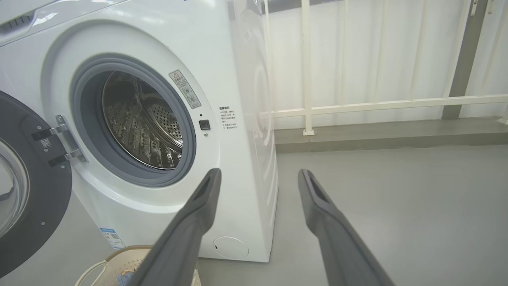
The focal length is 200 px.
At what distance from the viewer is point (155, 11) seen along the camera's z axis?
1.084 feet

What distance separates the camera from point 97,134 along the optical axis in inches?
21.46

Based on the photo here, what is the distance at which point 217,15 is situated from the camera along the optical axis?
31.6 centimetres

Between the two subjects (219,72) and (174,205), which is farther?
(174,205)

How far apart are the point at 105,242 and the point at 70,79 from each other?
674 mm

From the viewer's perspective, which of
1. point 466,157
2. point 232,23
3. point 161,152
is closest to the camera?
point 232,23

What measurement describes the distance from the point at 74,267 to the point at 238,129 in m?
0.86

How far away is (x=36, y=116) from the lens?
0.46 metres

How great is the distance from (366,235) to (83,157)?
35.79 inches

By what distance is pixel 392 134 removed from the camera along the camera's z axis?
1.14 m

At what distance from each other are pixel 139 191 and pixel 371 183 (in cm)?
93.1

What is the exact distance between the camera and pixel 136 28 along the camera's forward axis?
13.85 inches

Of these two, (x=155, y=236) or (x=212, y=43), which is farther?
(x=155, y=236)

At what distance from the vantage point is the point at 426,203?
73.2 centimetres

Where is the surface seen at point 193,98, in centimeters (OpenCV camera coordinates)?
(-12.2, -12.3, 41.0)

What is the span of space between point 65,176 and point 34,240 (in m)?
0.17

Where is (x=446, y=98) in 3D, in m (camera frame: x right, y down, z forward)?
(1.120, -0.333, 1.075)

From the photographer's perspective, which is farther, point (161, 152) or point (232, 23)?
point (161, 152)

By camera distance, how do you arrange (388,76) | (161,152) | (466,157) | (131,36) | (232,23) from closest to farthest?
(232,23)
(131,36)
(161,152)
(466,157)
(388,76)

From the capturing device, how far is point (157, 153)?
2.699ft

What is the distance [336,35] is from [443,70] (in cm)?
64.3

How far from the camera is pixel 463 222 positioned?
62.1 centimetres

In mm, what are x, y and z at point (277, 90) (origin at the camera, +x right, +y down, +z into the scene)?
(172, -452, 1331)
